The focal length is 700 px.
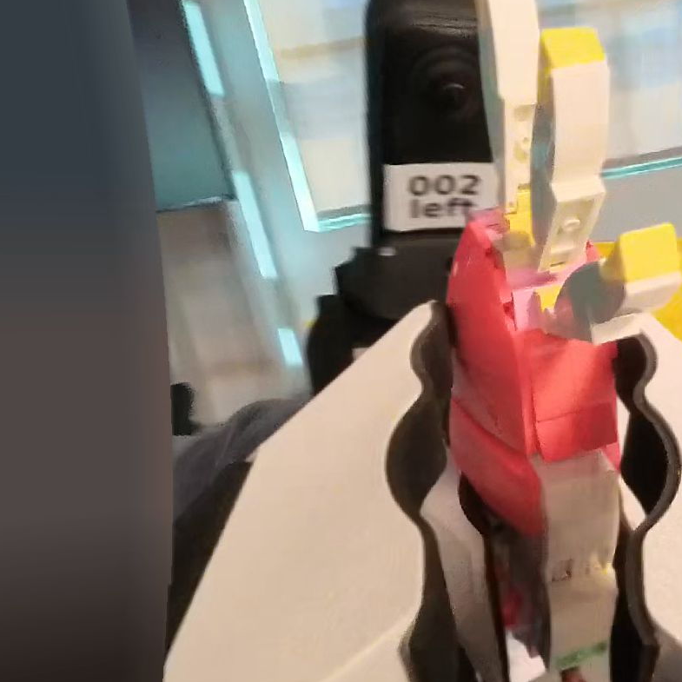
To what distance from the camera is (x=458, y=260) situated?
13.8 centimetres

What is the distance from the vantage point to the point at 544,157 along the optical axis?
0.331 ft

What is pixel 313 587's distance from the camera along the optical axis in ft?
0.260

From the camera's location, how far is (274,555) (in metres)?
0.085

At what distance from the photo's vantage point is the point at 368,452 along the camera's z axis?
9.9cm

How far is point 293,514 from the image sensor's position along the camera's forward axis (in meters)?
0.090
